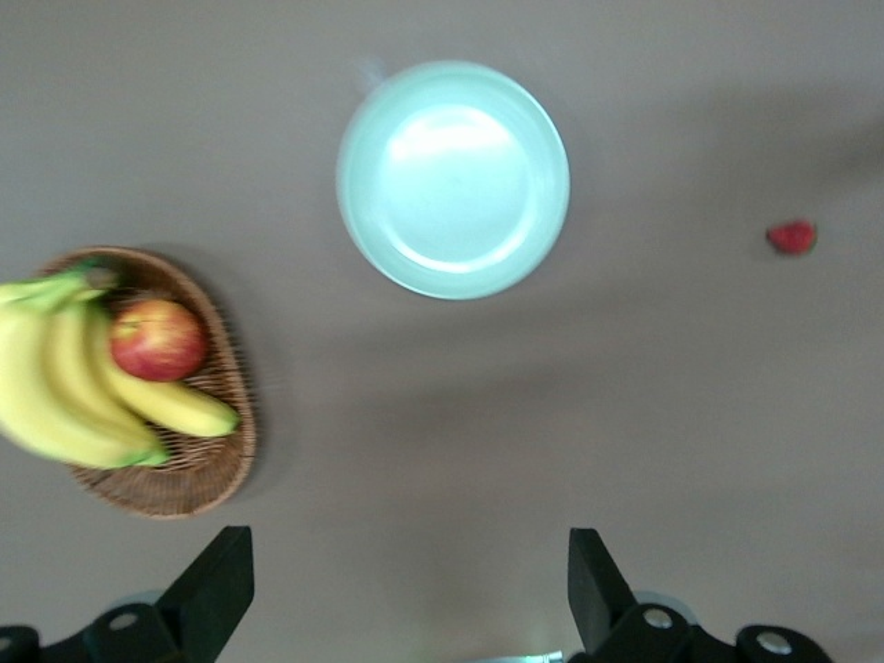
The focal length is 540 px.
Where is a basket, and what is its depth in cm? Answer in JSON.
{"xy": [228, 442], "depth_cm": 53.9}
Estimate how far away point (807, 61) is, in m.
0.46
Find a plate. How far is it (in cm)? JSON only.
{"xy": [362, 207], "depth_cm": 47.9}
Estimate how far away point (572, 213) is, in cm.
49.4
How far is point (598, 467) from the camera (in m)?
0.56
